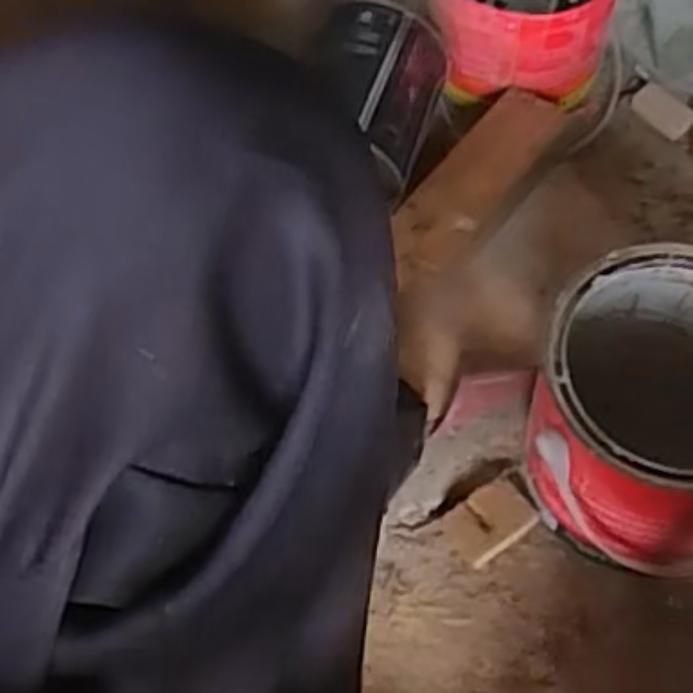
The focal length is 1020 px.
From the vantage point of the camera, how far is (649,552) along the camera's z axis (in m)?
0.600

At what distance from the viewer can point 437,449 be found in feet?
2.318

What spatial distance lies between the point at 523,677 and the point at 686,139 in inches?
17.44

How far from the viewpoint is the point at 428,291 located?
2.330ft

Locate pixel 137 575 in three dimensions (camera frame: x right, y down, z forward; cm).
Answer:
(-5.6, 6.1, 28.4)

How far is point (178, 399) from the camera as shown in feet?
0.801

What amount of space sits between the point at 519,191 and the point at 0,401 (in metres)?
0.534

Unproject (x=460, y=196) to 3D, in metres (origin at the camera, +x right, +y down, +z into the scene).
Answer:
(0.082, -0.108, 0.719)

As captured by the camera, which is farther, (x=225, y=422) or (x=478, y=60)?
(x=478, y=60)

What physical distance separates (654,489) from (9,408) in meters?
0.376

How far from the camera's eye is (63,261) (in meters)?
0.231

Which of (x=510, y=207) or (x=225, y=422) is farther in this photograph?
(x=510, y=207)

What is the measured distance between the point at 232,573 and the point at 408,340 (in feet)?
1.502

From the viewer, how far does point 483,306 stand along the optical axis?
2.364 feet

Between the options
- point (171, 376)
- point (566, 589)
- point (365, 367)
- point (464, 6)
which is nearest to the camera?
point (171, 376)

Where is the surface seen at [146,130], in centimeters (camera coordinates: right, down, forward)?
(-4.4, -4.8, 22.7)

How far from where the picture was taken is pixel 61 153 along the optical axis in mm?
227

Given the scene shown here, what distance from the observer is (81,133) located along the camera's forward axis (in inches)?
8.89

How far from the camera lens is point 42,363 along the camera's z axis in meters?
0.244

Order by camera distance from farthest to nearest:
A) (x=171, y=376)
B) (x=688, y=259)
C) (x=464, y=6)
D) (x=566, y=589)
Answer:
(x=464, y=6) → (x=566, y=589) → (x=688, y=259) → (x=171, y=376)

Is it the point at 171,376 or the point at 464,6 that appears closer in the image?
the point at 171,376

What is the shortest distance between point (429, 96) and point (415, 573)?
33.8 cm

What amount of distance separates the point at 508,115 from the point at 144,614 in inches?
22.41
